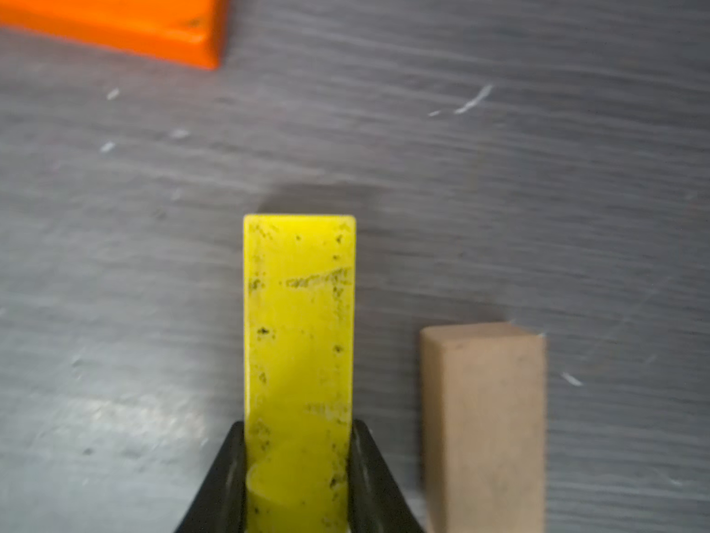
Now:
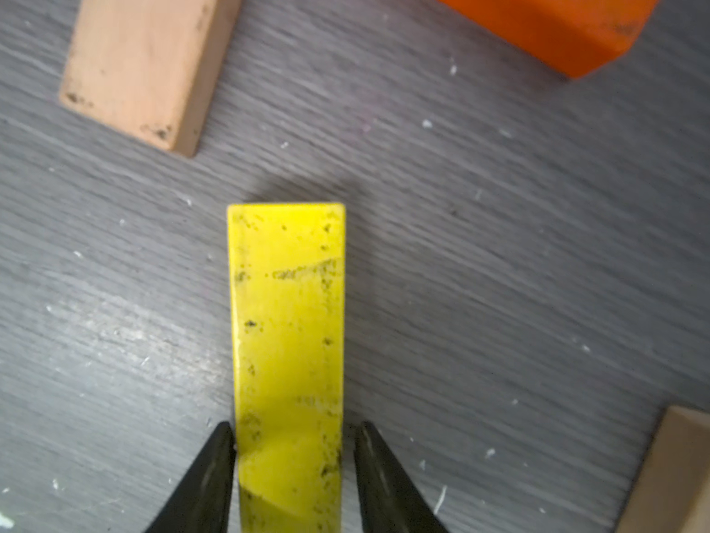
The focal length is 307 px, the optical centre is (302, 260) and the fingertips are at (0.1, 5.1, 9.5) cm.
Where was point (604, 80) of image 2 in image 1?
[246, 62]
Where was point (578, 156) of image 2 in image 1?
[250, 133]
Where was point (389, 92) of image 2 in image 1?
[64, 131]
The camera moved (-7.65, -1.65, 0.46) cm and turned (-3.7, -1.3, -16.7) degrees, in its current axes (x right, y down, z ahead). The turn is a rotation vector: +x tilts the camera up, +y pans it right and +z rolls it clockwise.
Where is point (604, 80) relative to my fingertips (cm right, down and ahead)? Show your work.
In image 1: (246, 62)
Lens distortion: small
With the camera's turn undone = (246, 62) rotated by (3.7, 1.3, 16.7) degrees = (315, 26)
Parallax in x = 315 − 604 = -289 px
Pixels from centre = 315 − 302 = 13 px
Depth = (focal length × move right − pixels from centre × move ahead) ÷ parallax = (307 × (-7.65) − 13 × 0.46) ÷ (-289) = (-2348.55 − 5.98) ÷ (-289) = -2354.53 ÷ (-289) = 8.1 cm
Right of the camera ≈ 8.0 cm
Down from the camera ≈ -4.5 cm
Offset = (right, down, depth) − fingertips = (8.0, -4.5, 8.1) − (0.1, 5.1, 9.5) = (7.9, -9.6, -1.4) cm
Would closing now pinch that exact spot? no
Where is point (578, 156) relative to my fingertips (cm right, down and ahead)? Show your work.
In image 1: (250, 133)
Lens distortion: small
With the camera's turn undone = (250, 133) rotated by (3.7, 1.3, 16.7) degrees = (298, 101)
Parallax in x = 298 − 578 = -280 px
Pixels from centre = 298 − 302 = -4 px
Depth = (focal length × move right − pixels from centre × move ahead) ÷ parallax = (307 × (-7.65) − (-4) × 0.46) ÷ (-280) = (-2348.55 − (-1.84)) ÷ (-280) = -2346.71 ÷ (-280) = 8.4 cm
Right of the camera ≈ 7.6 cm
Down from the camera ≈ -2.7 cm
Offset = (right, down, depth) − fingertips = (7.6, -2.7, 8.4) − (0.1, 5.1, 9.5) = (7.5, -7.8, -1.1) cm
Would closing now pinch that exact spot? no
